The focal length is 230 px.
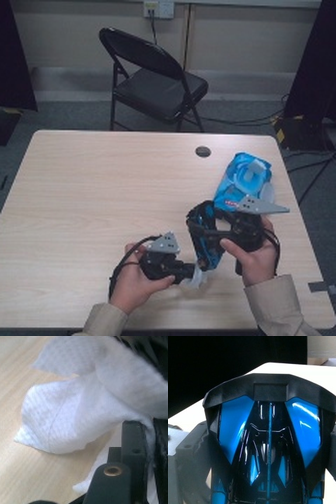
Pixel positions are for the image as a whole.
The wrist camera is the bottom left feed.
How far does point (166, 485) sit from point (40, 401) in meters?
0.09

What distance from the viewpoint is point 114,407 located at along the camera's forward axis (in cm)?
10.3

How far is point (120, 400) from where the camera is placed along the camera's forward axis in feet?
0.33

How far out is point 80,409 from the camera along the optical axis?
0.402 ft

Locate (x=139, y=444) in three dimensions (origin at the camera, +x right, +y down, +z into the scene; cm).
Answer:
(2.0, 0.9, 8.0)

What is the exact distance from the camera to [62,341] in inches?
4.58

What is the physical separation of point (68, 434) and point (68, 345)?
46mm

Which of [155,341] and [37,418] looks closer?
[155,341]

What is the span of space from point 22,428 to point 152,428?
88 millimetres

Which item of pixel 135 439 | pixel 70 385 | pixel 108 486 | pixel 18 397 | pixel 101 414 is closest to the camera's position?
pixel 108 486

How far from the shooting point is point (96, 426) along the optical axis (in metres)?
0.11

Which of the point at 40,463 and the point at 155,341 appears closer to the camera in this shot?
the point at 155,341

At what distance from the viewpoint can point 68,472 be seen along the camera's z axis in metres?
0.14

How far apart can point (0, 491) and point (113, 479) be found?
0.08m

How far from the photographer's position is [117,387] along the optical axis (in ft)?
0.33

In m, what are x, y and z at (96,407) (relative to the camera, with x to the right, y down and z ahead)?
(0.007, -0.006, 0.110)

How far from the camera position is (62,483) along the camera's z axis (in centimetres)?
13.4

